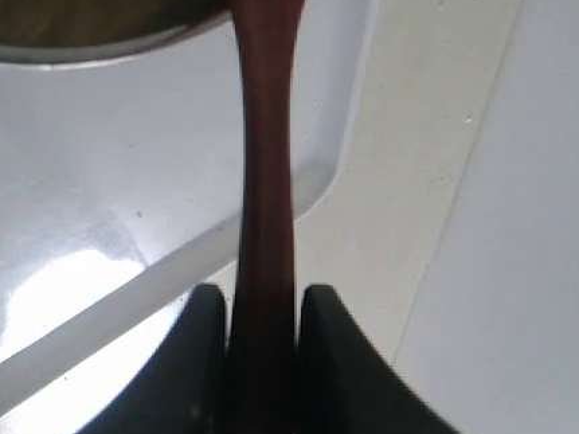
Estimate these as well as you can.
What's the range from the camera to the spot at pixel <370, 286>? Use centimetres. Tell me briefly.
58.1cm or so.
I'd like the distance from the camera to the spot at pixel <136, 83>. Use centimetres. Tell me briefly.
Roughly 21.6cm.
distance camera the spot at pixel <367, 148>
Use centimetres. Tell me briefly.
Roughly 38.0cm from the viewpoint.
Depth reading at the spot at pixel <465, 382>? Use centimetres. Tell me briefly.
75.9cm.
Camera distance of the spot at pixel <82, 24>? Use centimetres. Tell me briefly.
The depth is 11.1cm.
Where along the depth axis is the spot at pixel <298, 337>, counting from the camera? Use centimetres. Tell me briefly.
Roughly 10.8cm from the viewpoint.
